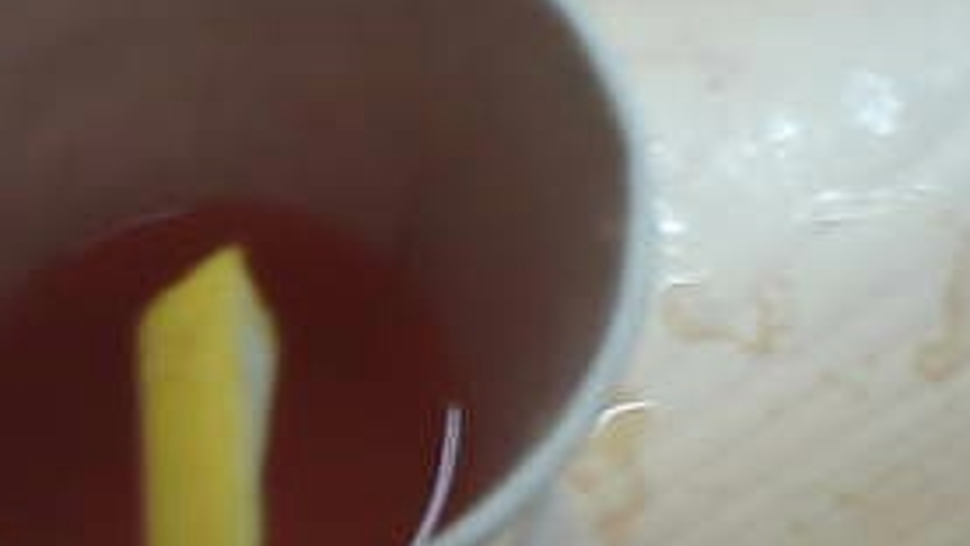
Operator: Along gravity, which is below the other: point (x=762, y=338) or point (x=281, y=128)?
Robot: Point (x=762, y=338).
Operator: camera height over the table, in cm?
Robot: 20.4 centimetres.
